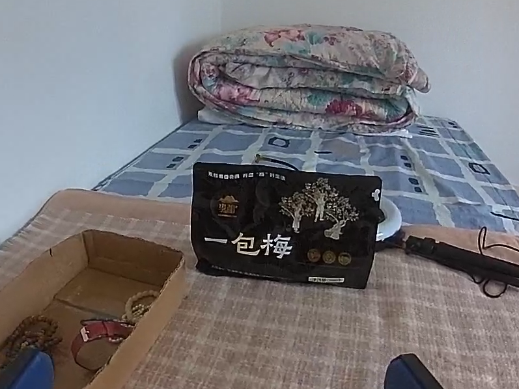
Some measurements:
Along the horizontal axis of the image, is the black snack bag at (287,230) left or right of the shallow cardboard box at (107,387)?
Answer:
right
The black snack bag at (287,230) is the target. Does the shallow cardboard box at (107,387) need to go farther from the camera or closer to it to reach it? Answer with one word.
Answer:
farther
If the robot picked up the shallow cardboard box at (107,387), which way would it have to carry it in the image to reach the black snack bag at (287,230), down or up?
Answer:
up
